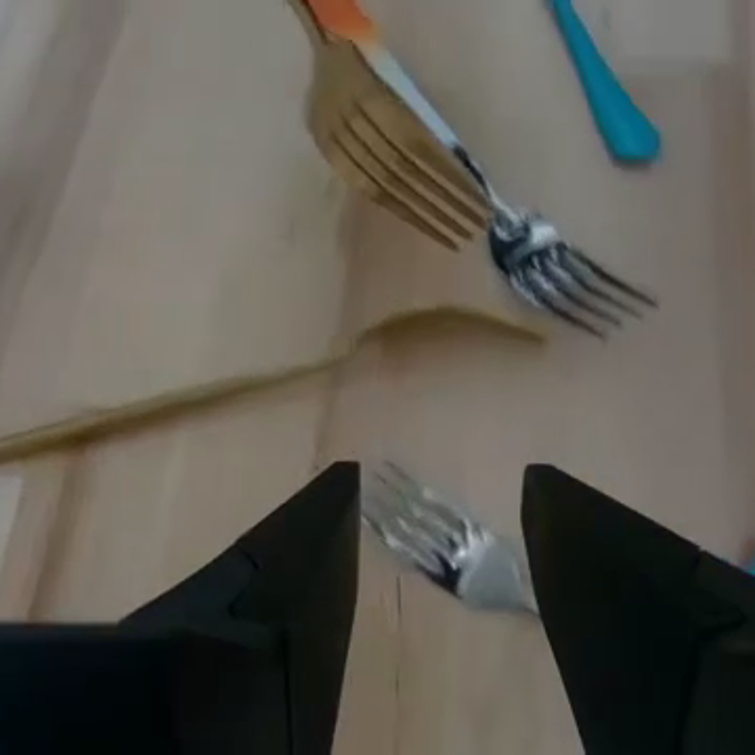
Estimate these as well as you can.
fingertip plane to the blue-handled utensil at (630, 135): 6in
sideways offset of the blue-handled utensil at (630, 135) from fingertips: right 3in
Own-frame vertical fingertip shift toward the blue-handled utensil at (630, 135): up
